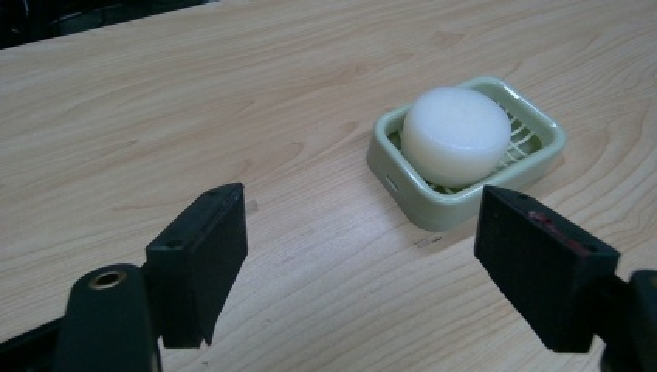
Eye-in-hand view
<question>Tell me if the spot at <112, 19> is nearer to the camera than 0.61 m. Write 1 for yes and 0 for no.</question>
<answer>0</answer>
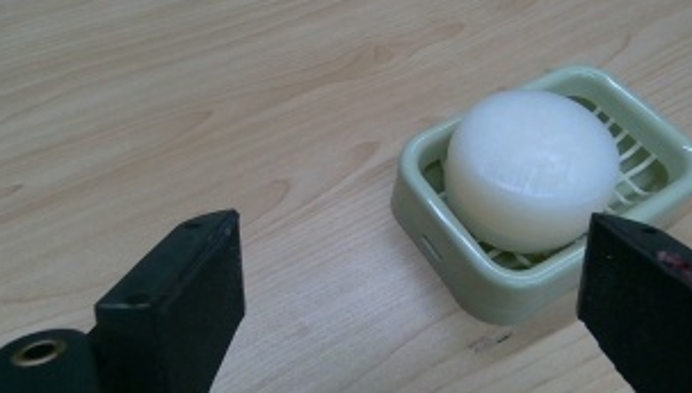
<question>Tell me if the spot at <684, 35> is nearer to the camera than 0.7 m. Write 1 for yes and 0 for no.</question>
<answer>1</answer>
